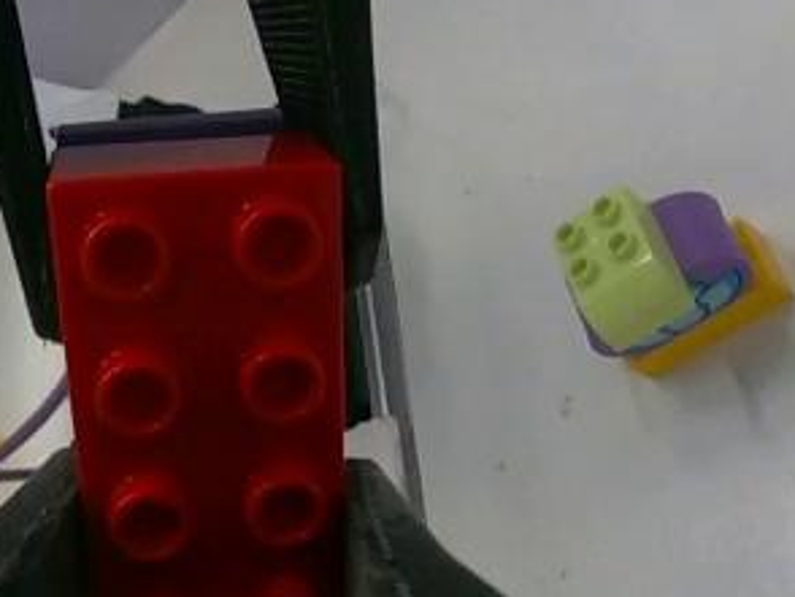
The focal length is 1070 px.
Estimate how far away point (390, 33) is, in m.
0.618
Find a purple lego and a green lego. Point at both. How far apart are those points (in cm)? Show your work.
Purple lego: at (693, 222), depth ≈ 37.0 cm
Green lego: at (628, 284), depth ≈ 35.8 cm
Offset across the image ≈ 3.5 cm
Depth offset = 37.0 - 35.8 = 1.2 cm
Total distance = √(offset across the image² + depth offset²) = √(3.5² + 1.2²) = 3.7 cm
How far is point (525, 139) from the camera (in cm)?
51.4
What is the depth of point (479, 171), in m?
0.533
